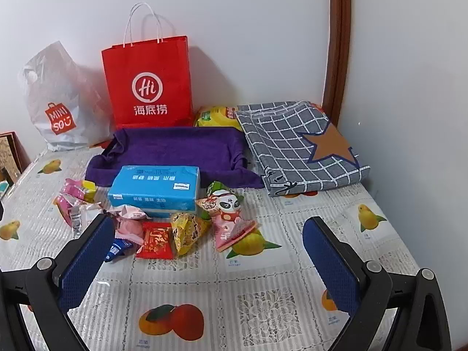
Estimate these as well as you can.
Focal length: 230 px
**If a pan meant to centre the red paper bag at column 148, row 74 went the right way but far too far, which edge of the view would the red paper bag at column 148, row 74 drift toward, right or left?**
Right

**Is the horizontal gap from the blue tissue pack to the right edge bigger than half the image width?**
Yes

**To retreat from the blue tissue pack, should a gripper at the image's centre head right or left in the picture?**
Right

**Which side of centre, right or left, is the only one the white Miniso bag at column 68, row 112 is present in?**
Left

